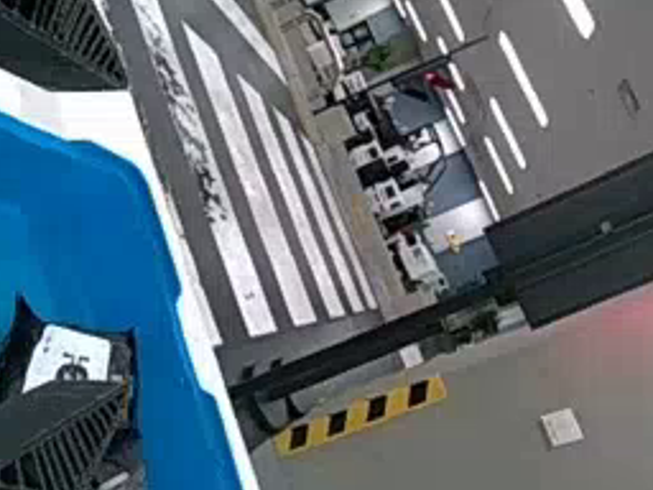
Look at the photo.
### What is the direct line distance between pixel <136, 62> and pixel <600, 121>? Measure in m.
My estimate is 3.918m.

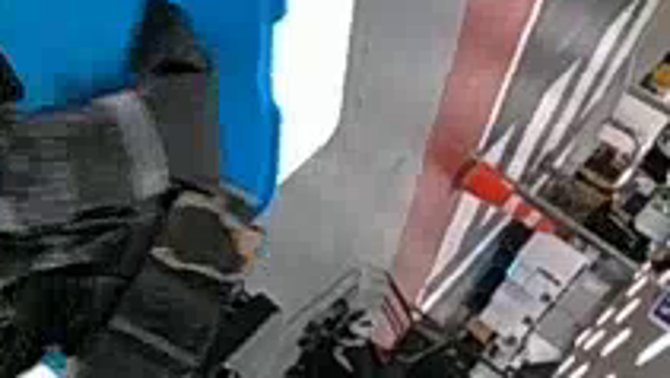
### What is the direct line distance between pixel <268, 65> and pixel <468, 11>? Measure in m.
My estimate is 2.942m.

